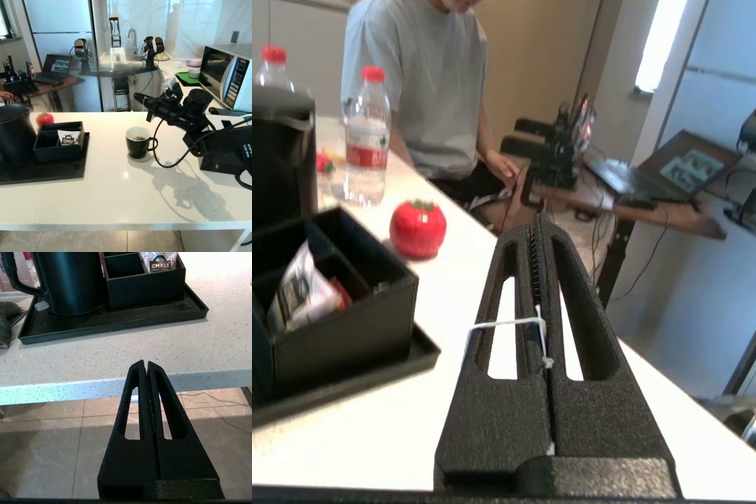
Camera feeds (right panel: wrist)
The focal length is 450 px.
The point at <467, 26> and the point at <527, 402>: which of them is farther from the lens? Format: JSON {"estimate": "point at <467, 26>"}
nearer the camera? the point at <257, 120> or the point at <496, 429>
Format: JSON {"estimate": "point at <496, 429>"}
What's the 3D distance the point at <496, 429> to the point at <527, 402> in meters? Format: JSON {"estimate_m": 0.007}
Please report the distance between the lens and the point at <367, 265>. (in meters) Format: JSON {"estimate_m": 0.427}
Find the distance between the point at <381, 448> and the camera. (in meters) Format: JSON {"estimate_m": 0.323}
